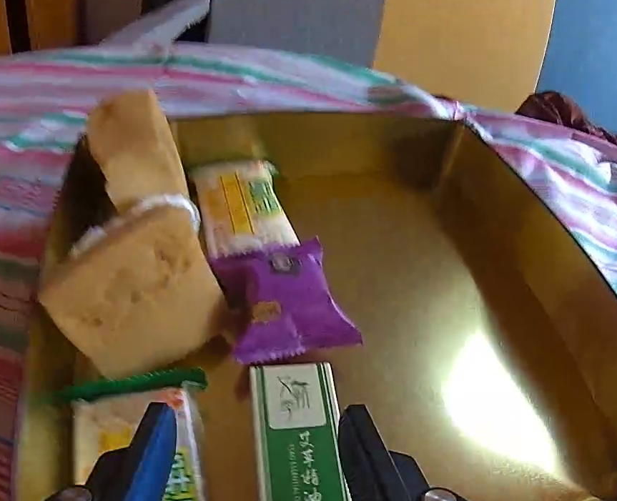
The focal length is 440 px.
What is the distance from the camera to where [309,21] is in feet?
2.882

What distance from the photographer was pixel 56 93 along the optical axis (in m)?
0.396

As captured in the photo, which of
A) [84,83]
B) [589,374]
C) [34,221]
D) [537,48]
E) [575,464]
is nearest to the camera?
[575,464]

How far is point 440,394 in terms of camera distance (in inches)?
8.02

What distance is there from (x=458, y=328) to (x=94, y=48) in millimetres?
516

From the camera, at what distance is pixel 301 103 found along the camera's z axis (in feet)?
1.370

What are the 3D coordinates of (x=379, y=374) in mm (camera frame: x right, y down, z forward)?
(36, 60, 207)

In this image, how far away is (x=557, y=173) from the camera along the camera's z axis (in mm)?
409

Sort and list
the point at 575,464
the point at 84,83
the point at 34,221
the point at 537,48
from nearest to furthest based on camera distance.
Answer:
the point at 575,464 → the point at 34,221 → the point at 84,83 → the point at 537,48

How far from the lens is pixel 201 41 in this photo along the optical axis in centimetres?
92.3

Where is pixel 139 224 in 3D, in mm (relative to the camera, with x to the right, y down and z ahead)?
(-68, -11, 169)

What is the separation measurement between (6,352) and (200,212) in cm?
13.4

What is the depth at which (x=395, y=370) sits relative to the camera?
0.210m

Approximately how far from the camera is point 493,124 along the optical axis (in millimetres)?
531

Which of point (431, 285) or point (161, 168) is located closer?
point (161, 168)

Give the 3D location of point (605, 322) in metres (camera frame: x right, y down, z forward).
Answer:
(0.170, 0.035, 0.206)

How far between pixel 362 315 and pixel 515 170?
0.492 feet

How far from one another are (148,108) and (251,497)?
7.78 inches

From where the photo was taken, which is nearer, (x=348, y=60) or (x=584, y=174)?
(x=584, y=174)

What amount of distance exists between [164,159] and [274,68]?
0.281 m

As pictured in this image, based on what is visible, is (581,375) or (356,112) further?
(356,112)

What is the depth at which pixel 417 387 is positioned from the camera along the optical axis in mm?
205

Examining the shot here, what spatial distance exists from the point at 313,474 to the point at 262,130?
22.4 cm
